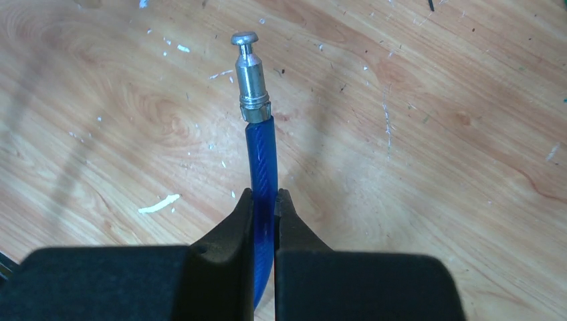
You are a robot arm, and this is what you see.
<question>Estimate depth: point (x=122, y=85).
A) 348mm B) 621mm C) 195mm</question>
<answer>C)</answer>
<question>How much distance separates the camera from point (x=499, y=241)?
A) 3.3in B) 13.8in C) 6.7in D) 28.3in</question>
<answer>C)</answer>
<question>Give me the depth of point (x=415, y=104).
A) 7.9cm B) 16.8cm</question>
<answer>B)</answer>
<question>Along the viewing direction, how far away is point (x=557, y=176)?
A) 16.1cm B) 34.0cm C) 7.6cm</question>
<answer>A)</answer>
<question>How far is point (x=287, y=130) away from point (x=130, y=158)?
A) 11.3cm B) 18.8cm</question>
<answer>A)</answer>
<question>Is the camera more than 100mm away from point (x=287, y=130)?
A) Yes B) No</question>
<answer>A)</answer>
